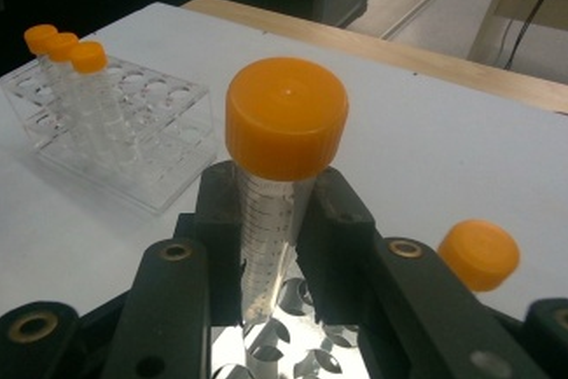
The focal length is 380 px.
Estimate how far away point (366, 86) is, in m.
0.407
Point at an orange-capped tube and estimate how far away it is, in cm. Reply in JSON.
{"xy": [285, 96], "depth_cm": 6.9}
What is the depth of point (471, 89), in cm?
39.5
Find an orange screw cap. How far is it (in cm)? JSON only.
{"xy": [88, 56], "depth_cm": 22.6}
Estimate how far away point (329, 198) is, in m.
0.084
